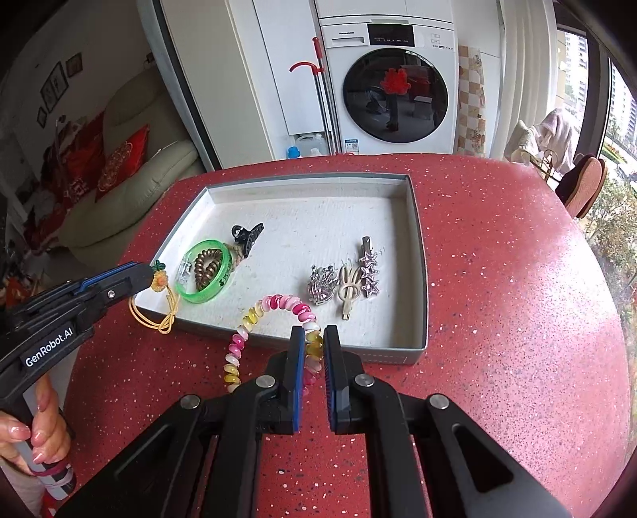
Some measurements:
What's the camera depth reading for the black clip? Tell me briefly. Maybe 0.262 m.
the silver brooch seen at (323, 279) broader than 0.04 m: Nope
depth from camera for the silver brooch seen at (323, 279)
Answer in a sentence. The depth is 0.217 m.
